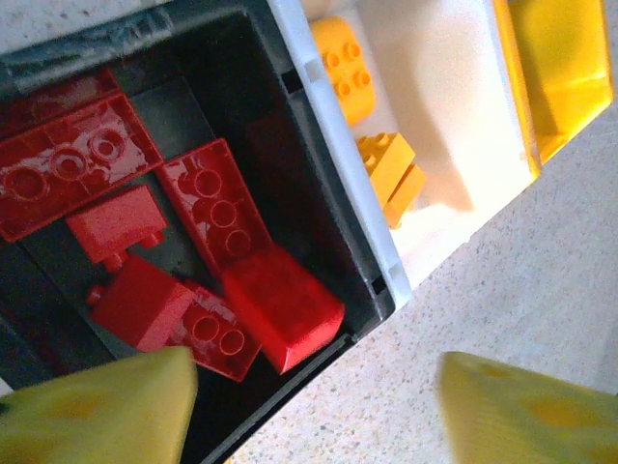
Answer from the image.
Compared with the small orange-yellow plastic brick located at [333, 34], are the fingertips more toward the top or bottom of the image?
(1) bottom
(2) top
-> (1)
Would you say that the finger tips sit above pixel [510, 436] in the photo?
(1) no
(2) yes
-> (2)
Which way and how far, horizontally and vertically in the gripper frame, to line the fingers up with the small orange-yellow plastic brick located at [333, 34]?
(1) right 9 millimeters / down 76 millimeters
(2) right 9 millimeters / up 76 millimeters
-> (2)
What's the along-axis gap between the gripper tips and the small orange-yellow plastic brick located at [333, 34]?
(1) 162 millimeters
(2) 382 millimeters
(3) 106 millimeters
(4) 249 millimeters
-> (1)
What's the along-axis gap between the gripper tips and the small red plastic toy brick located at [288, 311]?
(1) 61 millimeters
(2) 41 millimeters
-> (1)
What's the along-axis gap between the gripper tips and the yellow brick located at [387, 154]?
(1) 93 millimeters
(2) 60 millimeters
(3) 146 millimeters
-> (3)
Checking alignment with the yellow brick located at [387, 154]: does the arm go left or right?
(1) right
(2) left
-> (1)
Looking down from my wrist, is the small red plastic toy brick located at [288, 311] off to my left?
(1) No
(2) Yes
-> (2)
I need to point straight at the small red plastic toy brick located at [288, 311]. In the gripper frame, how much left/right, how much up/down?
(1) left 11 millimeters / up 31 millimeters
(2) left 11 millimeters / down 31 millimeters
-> (2)
